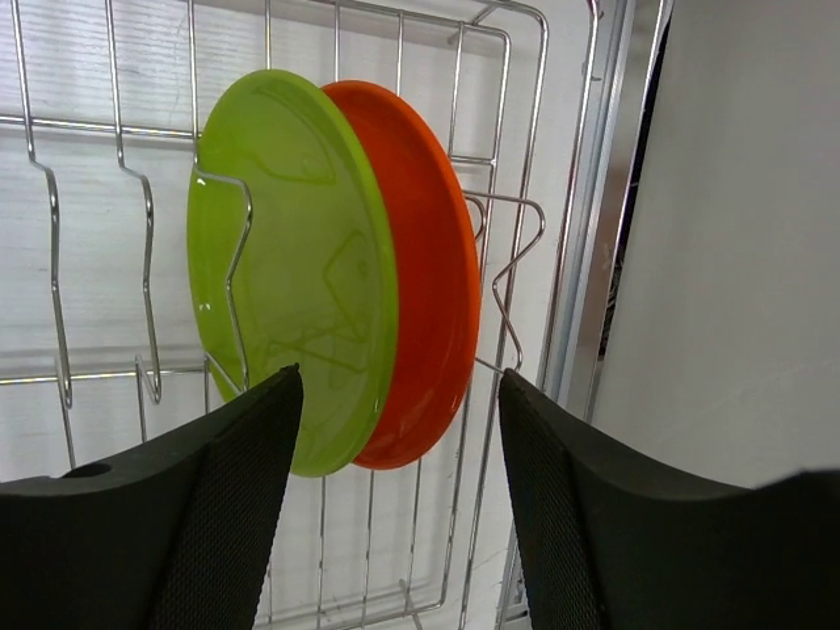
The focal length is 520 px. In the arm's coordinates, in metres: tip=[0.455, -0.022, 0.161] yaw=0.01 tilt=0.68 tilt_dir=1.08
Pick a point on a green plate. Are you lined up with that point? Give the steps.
Green plate: pixel (316, 272)
Where the gripper would land, going straight down: (393, 373)
Gap right in the picture: about -0.015 m
Gap up in the picture: about 0.024 m
Picture right, in the arm's axes = (cos(yaw), sin(yaw)) = (cos(0.01), sin(0.01)) = (1.000, 0.010)
Picture up, in the arm's axes = (-sin(yaw), cos(yaw)) = (-0.010, 1.000)
Move = gap right * picture right + gap up * picture up = -0.015 * (1.000, 0.010) + 0.024 * (-0.010, 1.000) = (-0.015, 0.024) m
Goal = tip + move = (0.455, -0.022) + (-0.015, 0.024) = (0.440, 0.002) m
Length of the move = sqrt((-0.015)^2 + 0.024^2) = 0.028 m
Lined up (within 0.02 m)? 0.028 >= 0.02, so no
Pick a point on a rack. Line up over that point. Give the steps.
Rack: pixel (150, 373)
Where the gripper would land, going straight down: (393, 373)
Gap right in the picture: about -0.086 m
Gap up in the picture: about -0.045 m
Picture right, in the arm's axes = (cos(yaw), sin(yaw)) = (cos(0.01), sin(0.01)) = (1.000, 0.010)
Picture up, in the arm's axes = (-sin(yaw), cos(yaw)) = (-0.010, 1.000)
Move = gap right * picture right + gap up * picture up = -0.086 * (1.000, 0.010) + (-0.045) * (-0.010, 1.000) = (-0.086, -0.046) m
Goal = tip + move = (0.455, -0.022) + (-0.086, -0.046) = (0.369, -0.068) m
Length of the move = sqrt((-0.086)^2 + (-0.046)^2) = 0.098 m
Lined up to begin with (within 0.02 m)? 0.098 >= 0.02, so no
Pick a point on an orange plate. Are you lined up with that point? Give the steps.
Orange plate: pixel (415, 176)
Where the gripper would land, going straight down: (393, 373)
Gap right in the picture: about 0.014 m
Gap up in the picture: about 0.056 m
Picture right, in the arm's axes = (cos(yaw), sin(yaw)) = (cos(0.01), sin(0.01)) = (1.000, 0.010)
Picture up, in the arm's axes = (-sin(yaw), cos(yaw)) = (-0.010, 1.000)
Move = gap right * picture right + gap up * picture up = 0.014 * (1.000, 0.010) + 0.056 * (-0.010, 1.000) = (0.013, 0.056) m
Goal = tip + move = (0.455, -0.022) + (0.013, 0.056) = (0.468, 0.034) m
Length of the move = sqrt(0.013^2 + 0.056^2) = 0.057 m
Lined up (within 0.02 m)? 0.057 >= 0.02, so no
